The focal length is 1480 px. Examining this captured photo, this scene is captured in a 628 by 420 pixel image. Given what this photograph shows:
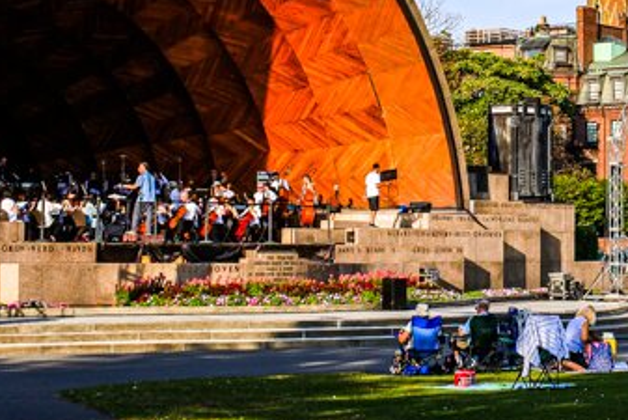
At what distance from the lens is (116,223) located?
117ft

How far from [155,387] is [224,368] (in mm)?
3154

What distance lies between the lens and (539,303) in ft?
105

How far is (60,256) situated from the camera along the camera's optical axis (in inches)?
1156

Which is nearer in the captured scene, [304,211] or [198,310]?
[198,310]

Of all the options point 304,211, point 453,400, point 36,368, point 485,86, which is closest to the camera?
point 453,400

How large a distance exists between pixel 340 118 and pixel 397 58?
3.01 m

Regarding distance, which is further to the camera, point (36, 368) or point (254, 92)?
point (254, 92)

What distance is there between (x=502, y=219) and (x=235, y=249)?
9664 mm

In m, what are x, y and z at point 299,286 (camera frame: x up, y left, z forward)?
(-1.58, 0.29, 31.24)

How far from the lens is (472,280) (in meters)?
37.7

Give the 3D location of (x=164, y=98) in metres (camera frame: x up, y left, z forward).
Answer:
(3.43, 4.53, 45.79)

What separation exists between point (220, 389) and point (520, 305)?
627 inches

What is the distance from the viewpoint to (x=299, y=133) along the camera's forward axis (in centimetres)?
4474

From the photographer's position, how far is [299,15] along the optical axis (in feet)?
139

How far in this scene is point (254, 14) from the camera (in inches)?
1692

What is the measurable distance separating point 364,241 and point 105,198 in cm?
664

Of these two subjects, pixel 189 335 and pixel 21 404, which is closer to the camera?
pixel 21 404

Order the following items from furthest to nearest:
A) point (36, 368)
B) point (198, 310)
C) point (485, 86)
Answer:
point (485, 86), point (198, 310), point (36, 368)

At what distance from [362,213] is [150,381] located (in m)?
24.1

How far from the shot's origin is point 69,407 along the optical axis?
48.3 ft

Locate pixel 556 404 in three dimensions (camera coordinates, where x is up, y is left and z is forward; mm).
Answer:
(-1838, -2291, 13992)

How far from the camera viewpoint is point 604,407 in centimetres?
1345
